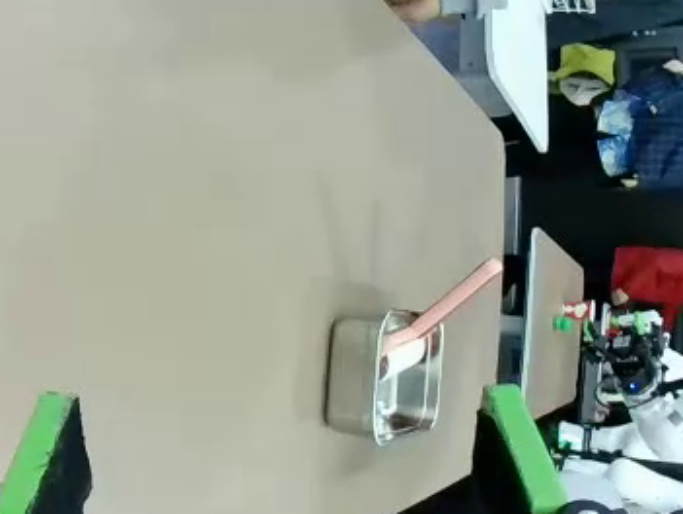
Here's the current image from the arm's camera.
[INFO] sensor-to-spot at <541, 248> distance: 219.7 cm
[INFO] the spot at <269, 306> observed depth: 56.3 cm
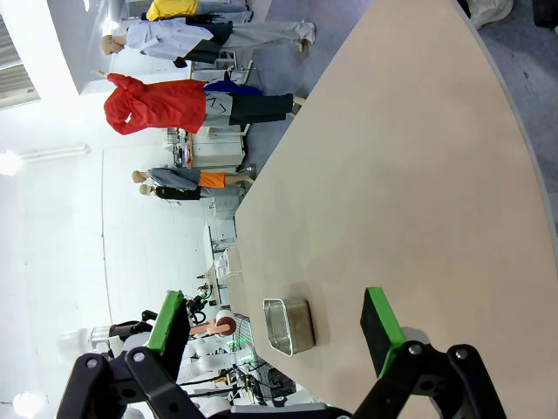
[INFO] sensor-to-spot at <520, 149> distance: 19.9 cm
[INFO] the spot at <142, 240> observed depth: 508.3 cm
